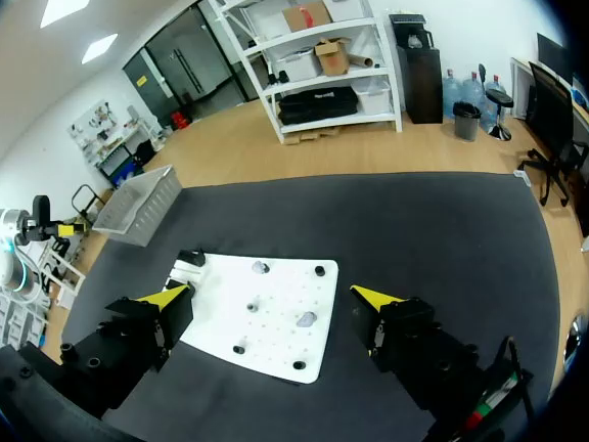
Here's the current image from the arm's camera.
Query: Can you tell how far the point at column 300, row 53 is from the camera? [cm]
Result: 132.6 centimetres
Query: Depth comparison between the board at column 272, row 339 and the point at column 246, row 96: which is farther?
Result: The point at column 246, row 96
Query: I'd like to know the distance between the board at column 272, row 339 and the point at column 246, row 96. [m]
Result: 4.119 metres
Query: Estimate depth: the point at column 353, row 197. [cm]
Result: 34.7 centimetres
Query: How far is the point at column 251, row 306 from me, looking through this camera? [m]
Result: 0.265 metres
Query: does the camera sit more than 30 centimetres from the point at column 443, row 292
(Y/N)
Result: N
